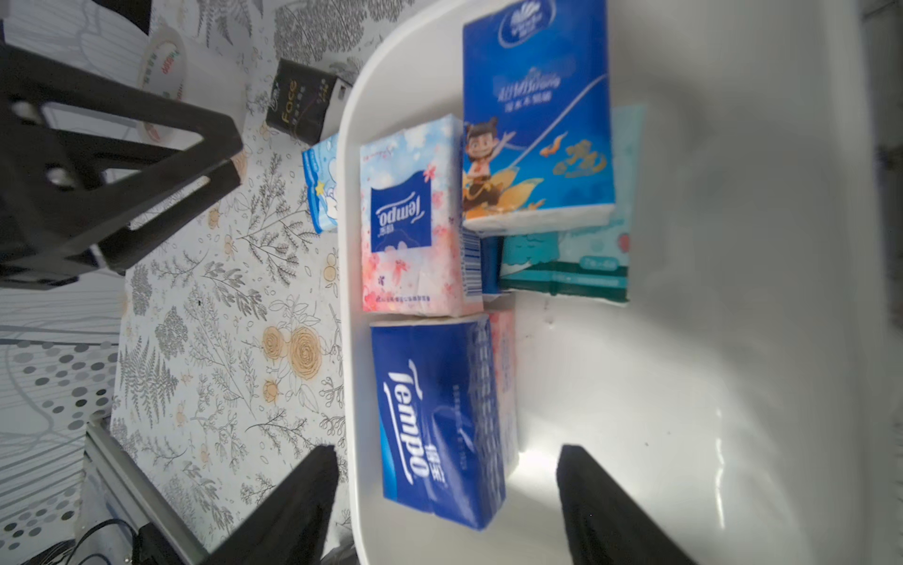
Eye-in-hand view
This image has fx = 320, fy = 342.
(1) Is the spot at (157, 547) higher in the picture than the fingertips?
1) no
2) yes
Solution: 1) no
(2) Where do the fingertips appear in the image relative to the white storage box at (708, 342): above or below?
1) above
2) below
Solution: 2) below
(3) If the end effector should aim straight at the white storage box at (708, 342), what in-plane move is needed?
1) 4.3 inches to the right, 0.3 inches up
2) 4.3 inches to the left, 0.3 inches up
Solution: 1) 4.3 inches to the right, 0.3 inches up
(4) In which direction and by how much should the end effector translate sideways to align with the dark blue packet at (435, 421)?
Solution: 0.2 inches to the left
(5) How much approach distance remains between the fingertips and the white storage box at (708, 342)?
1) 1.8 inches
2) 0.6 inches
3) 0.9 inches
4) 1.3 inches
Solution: 1) 1.8 inches
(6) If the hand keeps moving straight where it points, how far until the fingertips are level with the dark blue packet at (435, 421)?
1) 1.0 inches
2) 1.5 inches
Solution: 1) 1.0 inches
